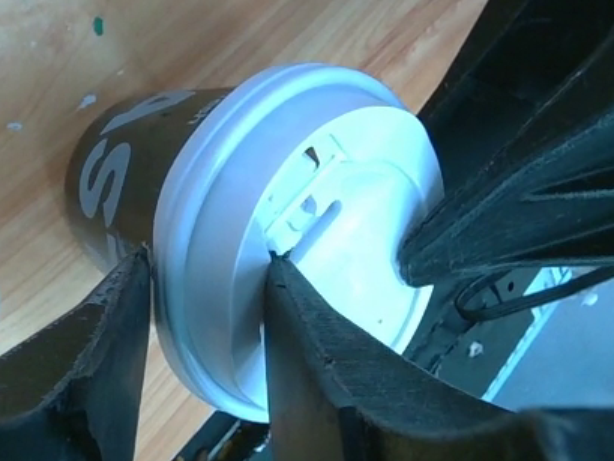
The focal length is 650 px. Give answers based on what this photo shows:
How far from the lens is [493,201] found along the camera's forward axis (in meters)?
0.160

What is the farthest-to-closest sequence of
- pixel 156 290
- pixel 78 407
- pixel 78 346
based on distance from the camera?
pixel 156 290
pixel 78 346
pixel 78 407

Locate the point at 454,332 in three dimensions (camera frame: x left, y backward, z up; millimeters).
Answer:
(-79, -377, -56)

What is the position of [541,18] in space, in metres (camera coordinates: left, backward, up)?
(-0.058, -0.170, 0.054)

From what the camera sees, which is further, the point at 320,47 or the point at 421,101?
the point at 421,101

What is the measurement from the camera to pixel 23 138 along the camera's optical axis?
0.651 ft

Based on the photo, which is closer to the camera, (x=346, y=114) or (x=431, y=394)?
(x=431, y=394)

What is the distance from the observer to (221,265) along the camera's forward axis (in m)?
0.130

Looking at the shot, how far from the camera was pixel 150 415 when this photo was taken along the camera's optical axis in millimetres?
254

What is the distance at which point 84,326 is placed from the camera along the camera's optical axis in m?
0.096

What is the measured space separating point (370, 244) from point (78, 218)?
99 mm

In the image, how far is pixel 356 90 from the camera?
15.2 centimetres

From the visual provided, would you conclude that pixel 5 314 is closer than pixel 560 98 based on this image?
No

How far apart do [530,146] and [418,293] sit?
5.0 cm

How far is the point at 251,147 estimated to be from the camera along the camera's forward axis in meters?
0.133

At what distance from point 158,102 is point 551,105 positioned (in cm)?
11.2

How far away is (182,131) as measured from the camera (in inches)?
6.81

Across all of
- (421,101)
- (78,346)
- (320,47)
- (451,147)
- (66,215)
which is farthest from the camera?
(421,101)

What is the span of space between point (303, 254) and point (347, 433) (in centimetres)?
8.4

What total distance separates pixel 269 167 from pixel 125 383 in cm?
5.4

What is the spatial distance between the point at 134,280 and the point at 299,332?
0.126 ft

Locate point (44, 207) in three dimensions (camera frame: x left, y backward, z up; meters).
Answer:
(0.088, -0.208, 0.007)

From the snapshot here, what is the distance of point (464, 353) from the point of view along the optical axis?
1.264ft
